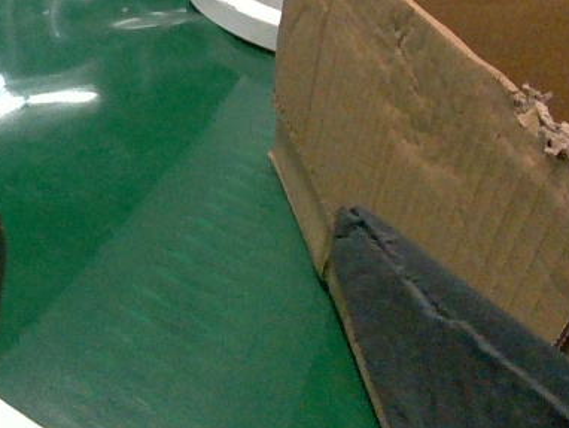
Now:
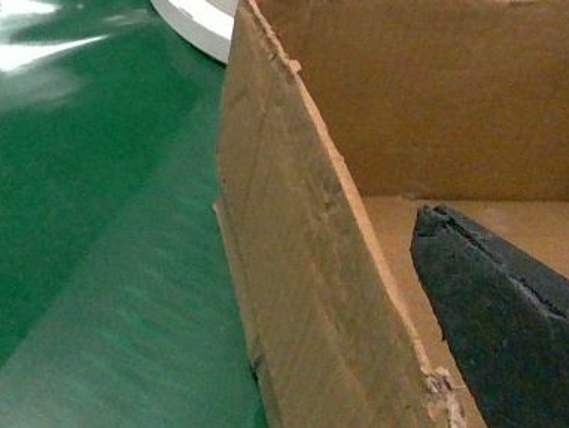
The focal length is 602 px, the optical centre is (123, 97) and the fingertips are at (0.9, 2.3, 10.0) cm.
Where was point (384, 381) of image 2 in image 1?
[471, 138]
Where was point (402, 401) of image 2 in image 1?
[493, 136]
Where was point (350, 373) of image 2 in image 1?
[435, 167]
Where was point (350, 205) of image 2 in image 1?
[425, 18]
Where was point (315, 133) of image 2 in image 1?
out of view
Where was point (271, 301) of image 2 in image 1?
[342, 179]
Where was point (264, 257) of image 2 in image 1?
[332, 145]
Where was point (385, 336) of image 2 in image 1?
[469, 95]
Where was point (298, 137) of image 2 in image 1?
[364, 6]
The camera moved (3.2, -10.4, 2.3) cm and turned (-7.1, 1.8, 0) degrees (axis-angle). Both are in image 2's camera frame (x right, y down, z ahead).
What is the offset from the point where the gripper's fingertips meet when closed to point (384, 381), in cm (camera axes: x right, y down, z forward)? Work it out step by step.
In image 1: (471, 138)
Lens distortion: small
Corrected for the turn = (471, 138) rotated by (7.1, -1.8, 0) degrees = (446, 63)
Shift in y = 63 - 381 = -318 px
Pixels from centre = 63 - 97 = -34 px
Depth = (focal length * move down - pixels from centre * move ahead) / shift = (602 * (-10.4) - (-34) * 2.3) / (-318) = (-6260.8 - (-78.2)) / (-318) = -6182.6 / (-318) = 19.4 cm
Right of the camera ≈ 8.5 cm
Down from the camera ≈ 9.3 cm
Offset = (right, down, depth) - fingertips = (8.5, 9.3, 19.4) - (0.9, 2.3, 10.0) = (7.6, 7.0, 9.4) cm
Would closing now pinch that exact spot? no
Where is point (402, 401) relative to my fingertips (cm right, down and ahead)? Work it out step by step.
In image 1: (493, 136)
Lens distortion: small
Corrected for the turn = (493, 136) rotated by (7.1, -1.8, 0) degrees = (467, 61)
Shift in y = 61 - 401 = -340 px
Pixels from centre = 61 - 97 = -36 px
Depth = (focal length * move down - pixels from centre * move ahead) / shift = (602 * (-10.4) - (-36) * 2.3) / (-340) = (-6260.8 - (-82.8)) / (-340) = -6178 / (-340) = 18.2 cm
Right of the camera ≈ 8.6 cm
Down from the camera ≈ 9.3 cm
Offset = (right, down, depth) - fingertips = (8.6, 9.3, 18.2) - (0.9, 2.3, 10.0) = (7.7, 7.0, 8.2) cm
Would closing now pinch that exact spot? no
